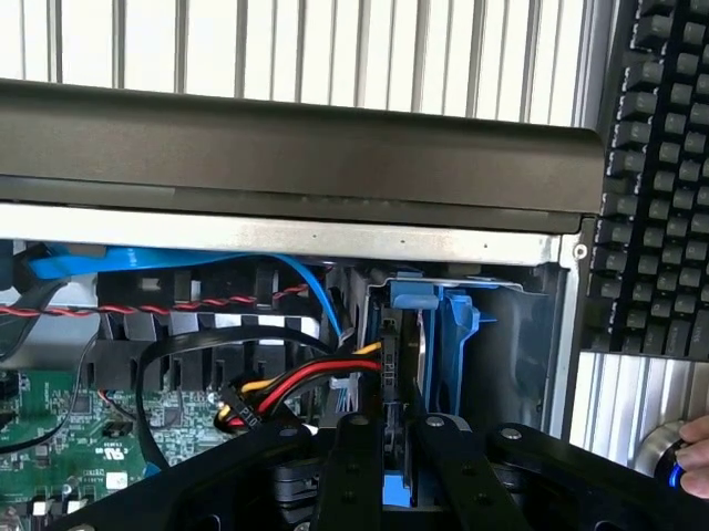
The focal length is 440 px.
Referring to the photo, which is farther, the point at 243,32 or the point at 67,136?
the point at 243,32

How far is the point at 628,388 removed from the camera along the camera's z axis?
0.346 meters

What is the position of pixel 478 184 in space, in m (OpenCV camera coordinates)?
(0.040, -0.028, 0.140)

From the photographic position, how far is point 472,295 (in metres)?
0.206

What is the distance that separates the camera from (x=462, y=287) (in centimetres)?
19.7

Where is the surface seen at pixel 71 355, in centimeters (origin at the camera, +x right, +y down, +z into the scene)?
(-19.0, 5.7, 28.9)

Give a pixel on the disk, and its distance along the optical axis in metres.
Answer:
[412,360], 0.161 metres

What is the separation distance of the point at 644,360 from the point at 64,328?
42.9cm

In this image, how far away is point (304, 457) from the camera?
10.0 centimetres

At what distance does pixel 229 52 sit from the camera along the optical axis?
290 millimetres

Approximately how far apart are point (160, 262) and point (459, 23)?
0.270 metres

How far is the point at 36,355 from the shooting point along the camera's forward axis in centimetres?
28.7

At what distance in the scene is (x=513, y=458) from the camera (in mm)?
96

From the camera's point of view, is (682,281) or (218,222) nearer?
(218,222)

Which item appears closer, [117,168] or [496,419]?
[117,168]

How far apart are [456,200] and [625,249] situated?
0.217m

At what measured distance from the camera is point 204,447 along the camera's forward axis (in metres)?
0.296

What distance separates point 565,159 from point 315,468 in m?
0.121
